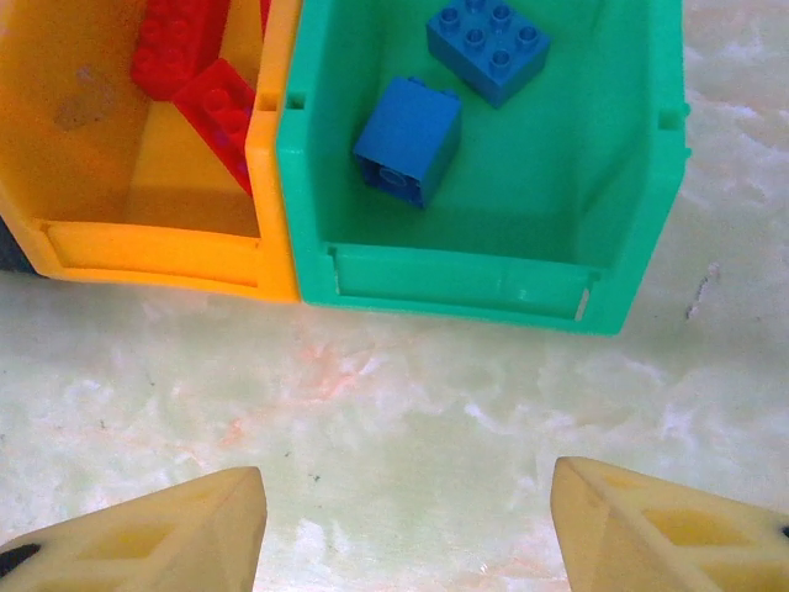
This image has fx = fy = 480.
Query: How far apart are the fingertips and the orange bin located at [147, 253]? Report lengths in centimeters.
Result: approx 15.4 cm
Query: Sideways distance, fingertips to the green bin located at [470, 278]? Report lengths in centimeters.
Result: I'd say 2.4 cm right.
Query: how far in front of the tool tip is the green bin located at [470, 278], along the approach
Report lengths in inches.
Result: Approx. 3.6 in.
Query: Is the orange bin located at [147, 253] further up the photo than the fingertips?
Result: Yes.
